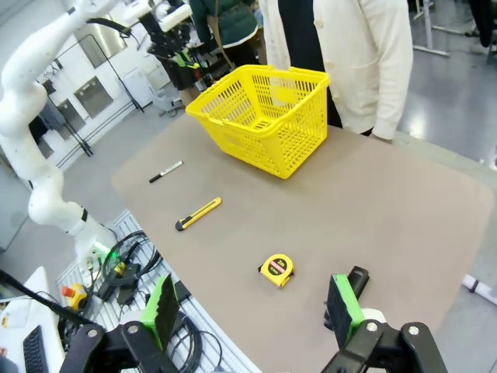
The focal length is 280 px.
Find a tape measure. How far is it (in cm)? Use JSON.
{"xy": [276, 270], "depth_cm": 53.4}
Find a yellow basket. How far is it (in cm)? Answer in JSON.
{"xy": [262, 113], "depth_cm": 91.4}
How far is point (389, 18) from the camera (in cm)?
49.7
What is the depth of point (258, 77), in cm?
81.1
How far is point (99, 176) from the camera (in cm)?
316.3
